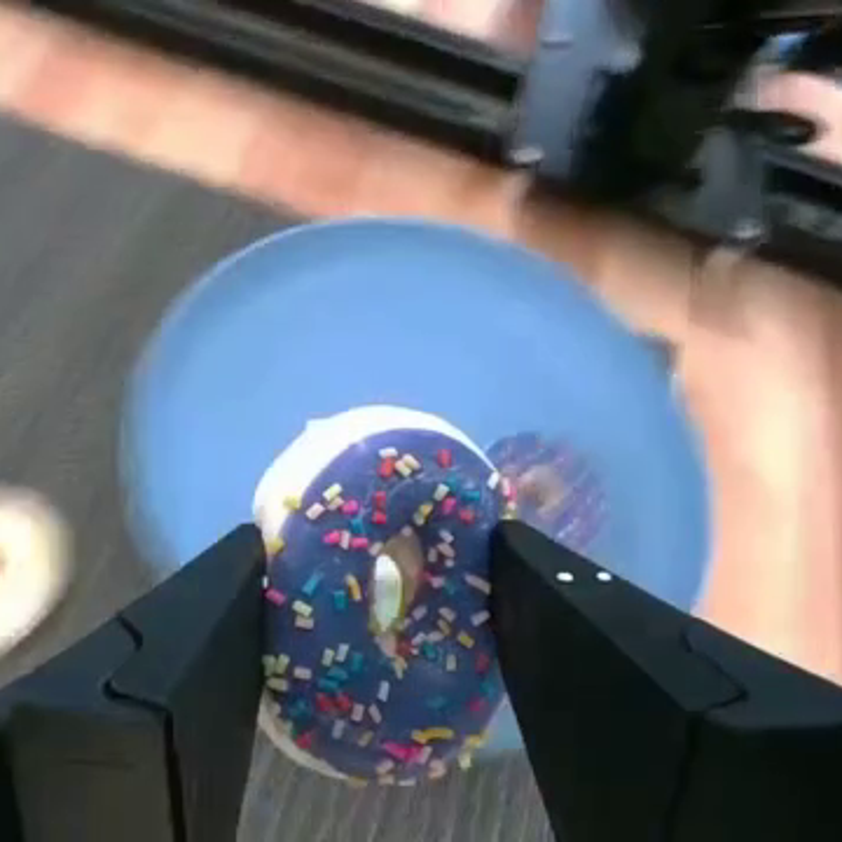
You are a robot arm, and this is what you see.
Is the blue-frosted donut at (x=382, y=700)'s width under 1 cm?
[1] Yes [2] No
=> [2]
What is the distance between the blue-frosted donut at (x=382, y=700) and the blue plate at (x=366, y=312), measured point to point?
[1] 42.3 cm [2] 22.1 cm
=> [2]
Which is more close to camera, the blue-frosted donut at (x=382, y=700) or the blue plate?
[1] the blue plate [2] the blue-frosted donut
=> [2]
